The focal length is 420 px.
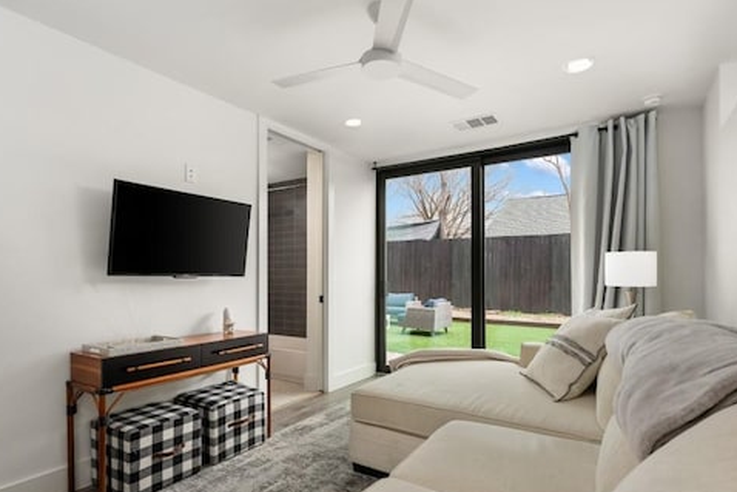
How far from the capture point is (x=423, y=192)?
4678mm

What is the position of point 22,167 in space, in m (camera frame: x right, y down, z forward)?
(-1.74, -0.39, 2.15)

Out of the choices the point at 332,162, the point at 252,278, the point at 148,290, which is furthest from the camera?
the point at 332,162

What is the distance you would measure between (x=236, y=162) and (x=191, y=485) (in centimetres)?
222

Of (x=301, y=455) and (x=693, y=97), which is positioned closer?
(x=301, y=455)

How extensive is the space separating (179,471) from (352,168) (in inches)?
130

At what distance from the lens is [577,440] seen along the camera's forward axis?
1643 mm

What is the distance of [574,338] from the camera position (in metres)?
2.09

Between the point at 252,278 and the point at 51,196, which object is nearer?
the point at 51,196

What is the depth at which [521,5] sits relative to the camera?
6.80 feet

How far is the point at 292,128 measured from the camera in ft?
12.4

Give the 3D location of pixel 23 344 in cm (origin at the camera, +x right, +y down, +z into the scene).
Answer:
(-173, 50, 207)

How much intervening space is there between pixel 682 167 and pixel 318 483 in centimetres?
350

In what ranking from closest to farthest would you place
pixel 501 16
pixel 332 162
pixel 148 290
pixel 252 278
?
1. pixel 501 16
2. pixel 148 290
3. pixel 252 278
4. pixel 332 162

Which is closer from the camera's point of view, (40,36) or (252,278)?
(40,36)

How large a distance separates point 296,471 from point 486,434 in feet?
4.11

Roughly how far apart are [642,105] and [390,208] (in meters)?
2.55

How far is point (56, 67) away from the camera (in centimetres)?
231

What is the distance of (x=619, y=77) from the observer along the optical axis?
2.80 metres

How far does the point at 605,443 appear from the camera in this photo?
123 cm

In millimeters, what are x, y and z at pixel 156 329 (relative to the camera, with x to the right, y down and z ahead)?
(-1370, 548, 2669)

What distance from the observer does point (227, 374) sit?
3092mm

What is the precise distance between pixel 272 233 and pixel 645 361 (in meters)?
4.42
